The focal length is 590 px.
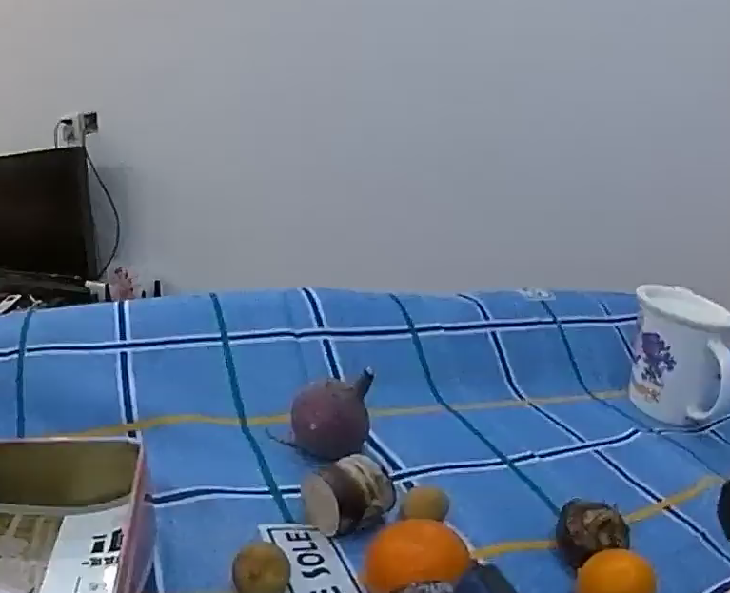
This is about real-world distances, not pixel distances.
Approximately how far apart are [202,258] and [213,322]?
131.5 centimetres

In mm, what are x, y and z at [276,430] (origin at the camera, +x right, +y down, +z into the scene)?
(-58, 89, 377)

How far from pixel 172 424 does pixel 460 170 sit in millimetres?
1189

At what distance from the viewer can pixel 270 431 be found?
0.373 meters

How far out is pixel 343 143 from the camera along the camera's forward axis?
1494mm

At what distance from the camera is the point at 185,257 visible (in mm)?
1717

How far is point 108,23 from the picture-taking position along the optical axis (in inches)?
63.31

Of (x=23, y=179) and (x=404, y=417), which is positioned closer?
(x=404, y=417)

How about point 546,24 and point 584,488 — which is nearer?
point 584,488

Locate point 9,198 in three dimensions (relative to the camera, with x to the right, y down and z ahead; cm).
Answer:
(-118.6, -38.8, 172.3)

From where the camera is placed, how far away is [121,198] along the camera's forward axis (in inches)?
68.55

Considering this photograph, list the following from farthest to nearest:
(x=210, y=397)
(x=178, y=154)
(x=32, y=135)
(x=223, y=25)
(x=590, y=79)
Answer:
(x=32, y=135) > (x=178, y=154) > (x=223, y=25) > (x=590, y=79) > (x=210, y=397)

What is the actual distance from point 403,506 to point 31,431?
0.250m

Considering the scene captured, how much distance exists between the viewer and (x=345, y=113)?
1.473 m

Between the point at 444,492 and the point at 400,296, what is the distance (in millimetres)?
223

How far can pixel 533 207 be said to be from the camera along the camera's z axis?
1376mm

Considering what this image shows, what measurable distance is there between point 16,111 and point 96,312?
1.864 meters

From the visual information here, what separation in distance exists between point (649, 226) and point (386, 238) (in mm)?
678

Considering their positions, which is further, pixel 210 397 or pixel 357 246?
pixel 357 246

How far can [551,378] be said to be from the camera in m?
0.495

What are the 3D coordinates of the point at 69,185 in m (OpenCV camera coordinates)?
(-0.890, -0.379, 1.629)

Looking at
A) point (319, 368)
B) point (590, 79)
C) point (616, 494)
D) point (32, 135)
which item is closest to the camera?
point (616, 494)

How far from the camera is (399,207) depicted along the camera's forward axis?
58.53 inches
